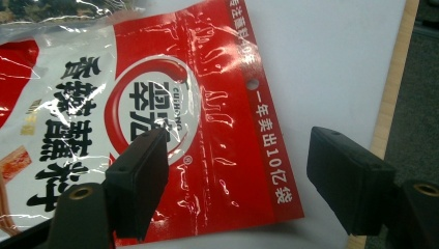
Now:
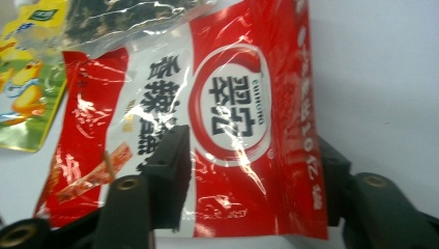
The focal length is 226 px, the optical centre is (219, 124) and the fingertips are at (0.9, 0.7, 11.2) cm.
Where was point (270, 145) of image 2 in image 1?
[188, 151]
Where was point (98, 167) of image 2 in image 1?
out of view
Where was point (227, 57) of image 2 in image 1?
[151, 65]
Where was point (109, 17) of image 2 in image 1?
[15, 3]
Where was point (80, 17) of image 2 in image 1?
out of view
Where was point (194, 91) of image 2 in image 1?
[113, 95]
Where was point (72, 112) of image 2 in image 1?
out of view
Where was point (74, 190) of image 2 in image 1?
out of view
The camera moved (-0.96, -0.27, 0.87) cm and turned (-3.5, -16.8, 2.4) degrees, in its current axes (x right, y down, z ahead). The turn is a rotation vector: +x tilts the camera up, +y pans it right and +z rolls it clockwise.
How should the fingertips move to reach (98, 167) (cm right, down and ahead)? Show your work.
In image 1: out of view, so can't triangulate
Depth by eye ≈ 15.2 cm
Right of the camera = (x − centre x) × depth ÷ focal length = (98 − 219) × 15.2 ÷ 226 = -8.1 cm
Down from the camera = (y − centre y) × depth ÷ focal length = (167 − 124) × 15.2 ÷ 226 = 2.9 cm
Offset = (right, down, depth) − fingertips = (-8.1, 2.9, 15.2) − (0.9, 0.7, 11.2) = (-9.0, 2.2, 4.0) cm
Would closing now pinch that exact spot? no
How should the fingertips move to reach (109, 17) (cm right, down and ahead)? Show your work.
In image 1: (15, 3)
Lens distortion: small
Without the rotation = (15, 3) rotated by (3.5, 16.8, -2.4) degrees = (104, 15)
Parallax in x = 104 − 109 = -5 px, too small to triangulate
Depth by eye ≈ 20.4 cm
Right of the camera ≈ -10.0 cm
Down from the camera ≈ -9.8 cm
Offset = (right, down, depth) − fingertips = (-10.0, -9.8, 20.4) − (0.9, 0.7, 11.2) = (-10.9, -10.5, 9.2) cm
Would closing now pinch that exact spot? no
